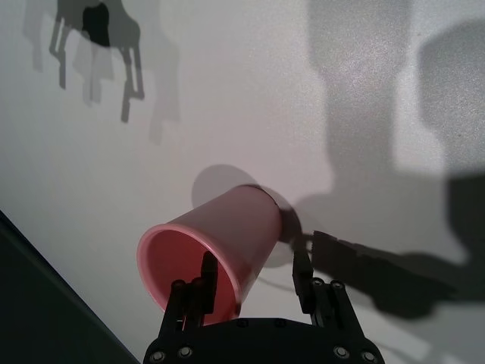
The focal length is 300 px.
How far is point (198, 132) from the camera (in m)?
0.22
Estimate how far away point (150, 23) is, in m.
0.21
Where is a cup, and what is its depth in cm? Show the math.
Pixel: (228, 236)
Edge pixels: (193, 209), (240, 306)
Size in the image = √((240 - 193)² + (306 - 209)²) = 108 px
True size ≈ 5.8 cm
Distance = focal length × true size / size in the image = 300 × 5.8 / 108 = 16.1 cm
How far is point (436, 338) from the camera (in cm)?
18.7
